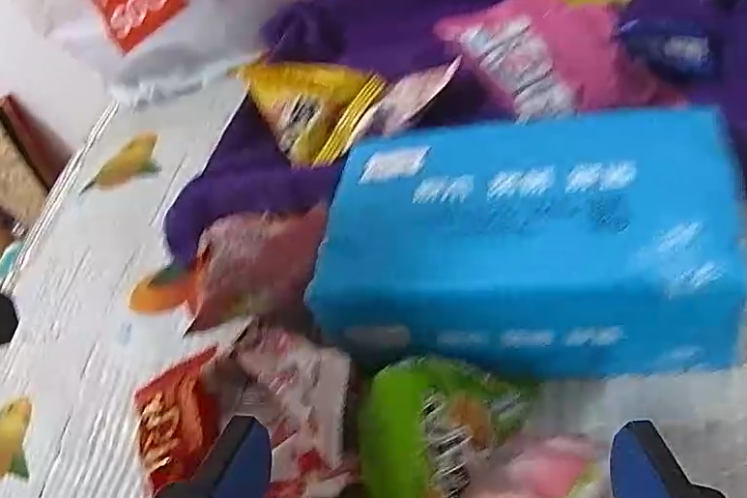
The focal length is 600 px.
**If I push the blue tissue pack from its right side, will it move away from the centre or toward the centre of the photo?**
Toward the centre

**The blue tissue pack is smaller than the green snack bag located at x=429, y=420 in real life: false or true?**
False

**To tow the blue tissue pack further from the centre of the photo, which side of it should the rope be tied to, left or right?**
Right

